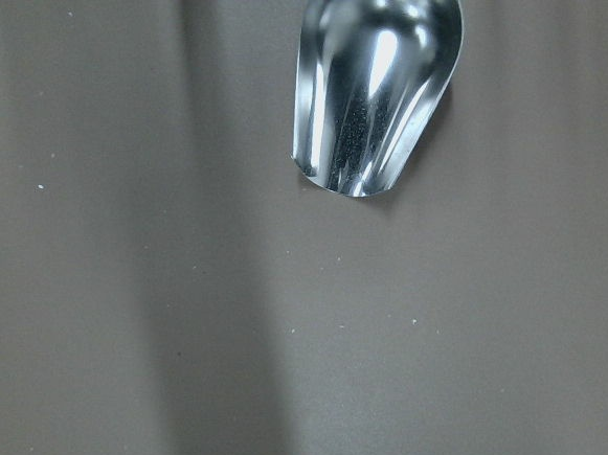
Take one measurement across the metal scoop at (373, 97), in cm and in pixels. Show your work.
Physical size: about 9.0 cm
Endpoints: (294, 95), (440, 99)
Size in pixels = sqrt((440 - 294)^2 + (99 - 95)^2) = 146 px
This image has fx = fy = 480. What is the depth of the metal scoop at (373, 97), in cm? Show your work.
Depth = focal length * physical size / size in pixels = 480 * 9.0 / 146 = 29.6 cm
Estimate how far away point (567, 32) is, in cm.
32.3
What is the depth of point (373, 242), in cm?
33.6
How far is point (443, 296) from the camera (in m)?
0.339
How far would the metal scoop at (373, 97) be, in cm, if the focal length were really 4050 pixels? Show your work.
Depth = focal length * physical size / size in pixels = 4050 * 9.0 / 146 = 249.7 cm
